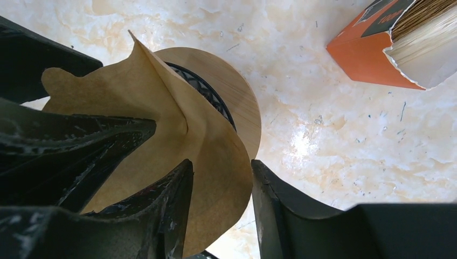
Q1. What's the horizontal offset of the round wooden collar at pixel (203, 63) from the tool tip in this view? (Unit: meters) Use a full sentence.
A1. Relative to the jaws, the side-to-side position of the round wooden collar at pixel (203, 63) is 0.013 meters left.

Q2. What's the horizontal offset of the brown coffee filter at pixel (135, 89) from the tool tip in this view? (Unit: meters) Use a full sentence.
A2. Relative to the jaws, the side-to-side position of the brown coffee filter at pixel (135, 89) is 0.044 meters left.

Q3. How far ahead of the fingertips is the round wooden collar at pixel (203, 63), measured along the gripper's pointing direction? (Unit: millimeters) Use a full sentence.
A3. Projected onto the approach axis, the distance from the fingertips to the round wooden collar at pixel (203, 63) comes to 63 millimeters.

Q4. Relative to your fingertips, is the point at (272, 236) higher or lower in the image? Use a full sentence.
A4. The point at (272, 236) is lower in the image.

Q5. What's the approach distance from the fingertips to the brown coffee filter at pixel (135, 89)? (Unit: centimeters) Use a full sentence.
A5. Looking down the gripper's axis, the fingertips are behind the brown coffee filter at pixel (135, 89) by 1.3 centimeters.

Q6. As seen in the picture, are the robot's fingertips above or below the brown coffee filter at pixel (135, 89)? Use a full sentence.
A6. In the picture, the robot's fingertips are below the brown coffee filter at pixel (135, 89).

